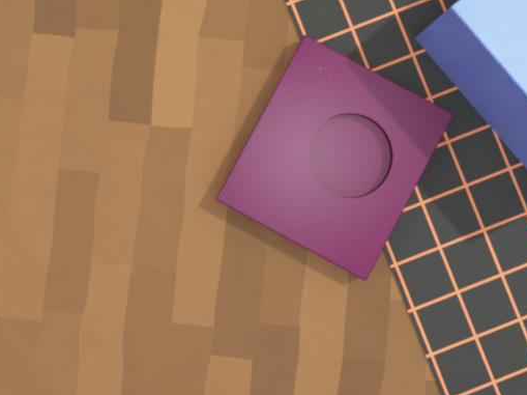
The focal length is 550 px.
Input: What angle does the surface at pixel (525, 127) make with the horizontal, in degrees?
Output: 90 degrees.
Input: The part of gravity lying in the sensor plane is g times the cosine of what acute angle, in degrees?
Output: 87 degrees.
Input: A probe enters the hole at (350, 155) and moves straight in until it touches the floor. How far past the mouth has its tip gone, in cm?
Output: 0.5 cm.
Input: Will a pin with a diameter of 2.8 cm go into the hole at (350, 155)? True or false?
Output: True.
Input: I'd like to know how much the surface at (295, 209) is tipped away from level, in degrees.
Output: 0 degrees.
